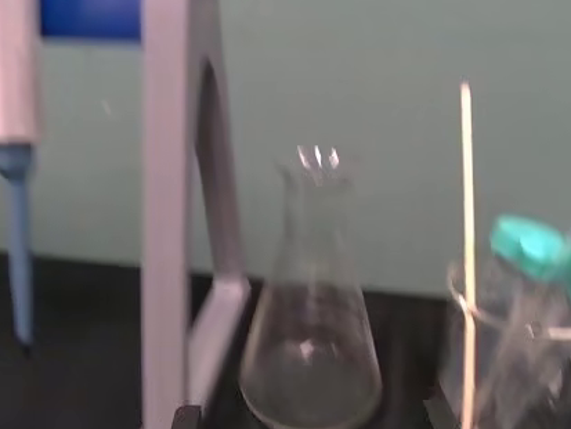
<question>Point (33, 118) — depth? Report lengths in mm.</question>
<answer>About 247 millimetres.</answer>
<question>Please tell me the depth of point (173, 43) as seen from the camera. Report lengths in mm.</question>
<answer>About 239 millimetres.</answer>
<question>Check which of point (49, 312) and point (322, 244) is farther from the camera.</question>
<answer>Point (49, 312).</answer>
